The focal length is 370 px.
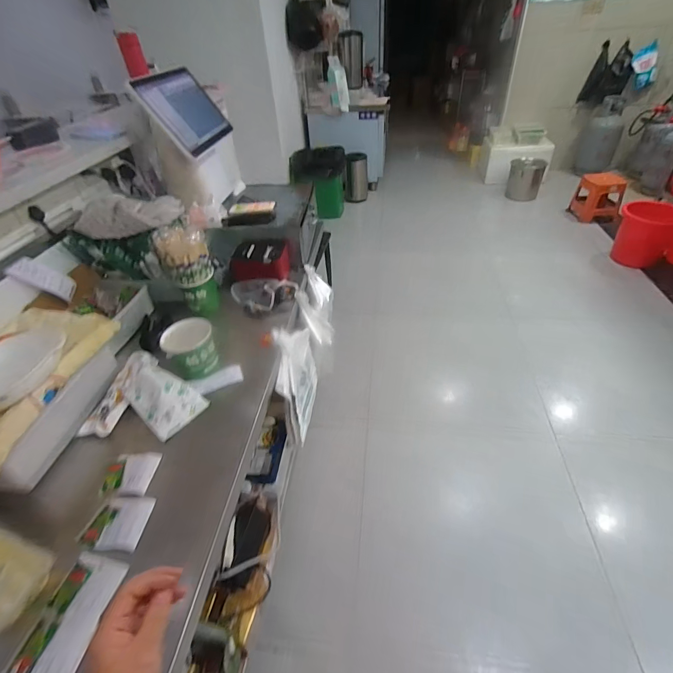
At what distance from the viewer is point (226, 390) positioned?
2.858 ft

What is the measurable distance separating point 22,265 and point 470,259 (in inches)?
97.54

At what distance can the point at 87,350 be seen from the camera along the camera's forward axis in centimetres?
79.0

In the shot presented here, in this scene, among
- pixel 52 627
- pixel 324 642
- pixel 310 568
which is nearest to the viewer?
pixel 52 627

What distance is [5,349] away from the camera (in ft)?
2.601

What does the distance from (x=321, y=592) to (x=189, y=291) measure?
1.030 m

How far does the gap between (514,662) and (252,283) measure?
1286 millimetres

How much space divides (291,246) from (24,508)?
2.940 ft

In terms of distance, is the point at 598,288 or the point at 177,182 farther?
the point at 598,288

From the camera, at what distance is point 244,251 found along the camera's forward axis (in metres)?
1.168

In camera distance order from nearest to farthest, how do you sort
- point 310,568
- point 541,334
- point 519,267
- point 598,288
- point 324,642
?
1. point 324,642
2. point 310,568
3. point 541,334
4. point 598,288
5. point 519,267

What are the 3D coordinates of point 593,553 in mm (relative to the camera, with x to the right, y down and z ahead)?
(846, 715, 1230)

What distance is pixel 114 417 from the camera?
0.785 meters

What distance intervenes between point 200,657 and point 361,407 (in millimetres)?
1156

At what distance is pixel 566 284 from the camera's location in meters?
2.282

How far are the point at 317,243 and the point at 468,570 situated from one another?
4.128ft

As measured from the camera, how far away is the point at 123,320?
987mm

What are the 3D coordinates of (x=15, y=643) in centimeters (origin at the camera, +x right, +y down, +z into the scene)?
(-43.9, 41.9, 51.1)

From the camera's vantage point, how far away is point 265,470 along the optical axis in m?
1.315

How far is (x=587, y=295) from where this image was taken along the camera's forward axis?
2.167 m

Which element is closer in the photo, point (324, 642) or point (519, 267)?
point (324, 642)

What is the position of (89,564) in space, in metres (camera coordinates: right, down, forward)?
(-0.382, 0.353, 0.578)

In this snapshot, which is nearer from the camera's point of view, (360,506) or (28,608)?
(28,608)
